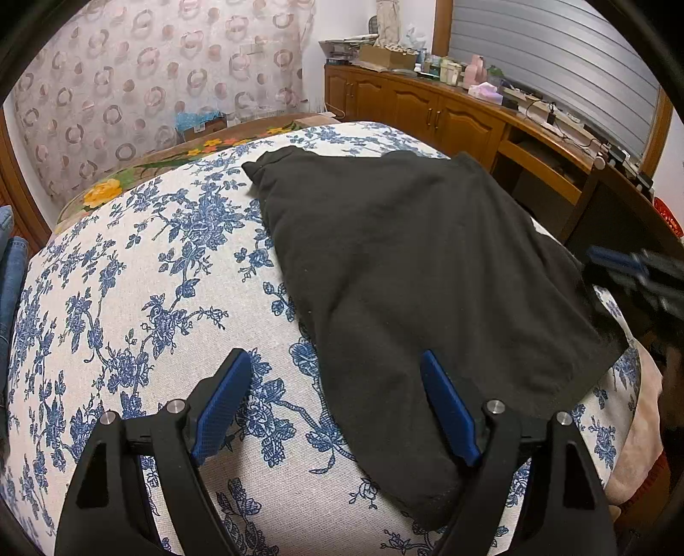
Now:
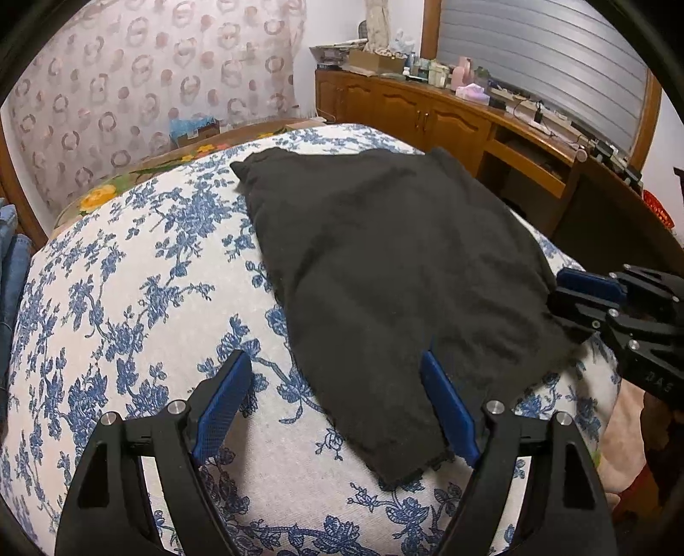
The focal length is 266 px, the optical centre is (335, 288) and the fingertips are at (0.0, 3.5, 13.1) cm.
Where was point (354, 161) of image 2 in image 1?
[378, 164]
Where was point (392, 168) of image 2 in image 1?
[419, 174]
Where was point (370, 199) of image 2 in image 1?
[402, 211]
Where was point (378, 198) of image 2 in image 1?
[409, 210]
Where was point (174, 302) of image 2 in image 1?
[181, 328]
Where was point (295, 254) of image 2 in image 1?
[321, 275]
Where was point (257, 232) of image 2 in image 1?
[276, 248]
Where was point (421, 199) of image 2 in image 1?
[450, 210]
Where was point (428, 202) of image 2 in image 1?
[462, 217]
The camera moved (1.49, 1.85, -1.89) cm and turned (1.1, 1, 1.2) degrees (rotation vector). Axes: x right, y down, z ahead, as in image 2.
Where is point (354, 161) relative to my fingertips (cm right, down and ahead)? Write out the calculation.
Match in image 1: (378, 164)
Lens distortion: too large to triangulate
Depth ~ 22.8 cm
Right of the camera ~ 1.7 cm
Down from the camera ~ -11.8 cm
Offset = (right, down, depth) - fingertips = (1.7, -11.8, 22.8) - (0.0, 3.5, 13.1) = (1.7, -15.3, 9.7) cm
Would closing now pinch that exact spot? no
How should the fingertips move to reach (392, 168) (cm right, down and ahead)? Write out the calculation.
Match in image 1: (419, 174)
Lens distortion: too large to triangulate
Depth ~ 22.7 cm
Right of the camera ~ 5.3 cm
Down from the camera ~ -11.2 cm
Offset = (right, down, depth) - fingertips = (5.3, -11.2, 22.7) - (0.0, 3.5, 13.1) = (5.3, -14.7, 9.6) cm
Would closing now pinch that exact spot? no
